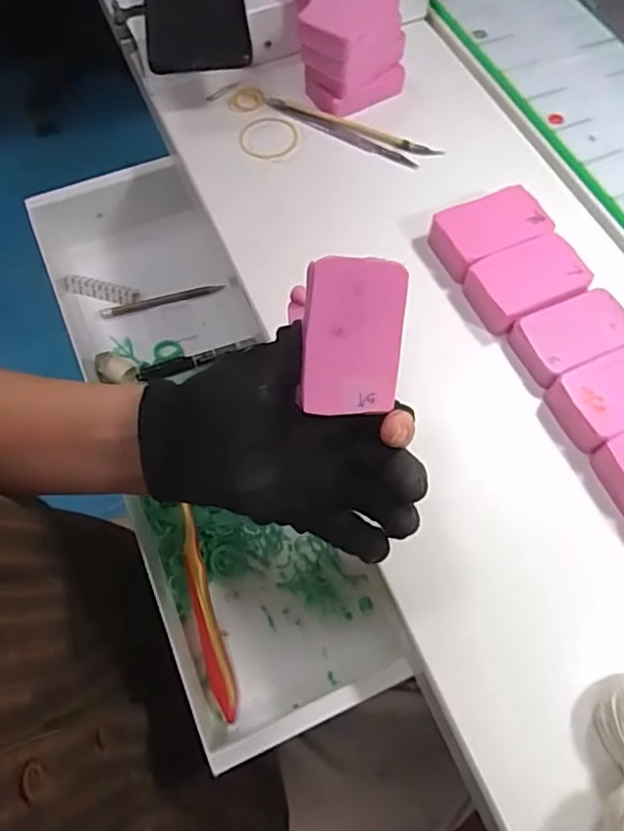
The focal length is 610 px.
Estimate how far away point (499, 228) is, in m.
0.399
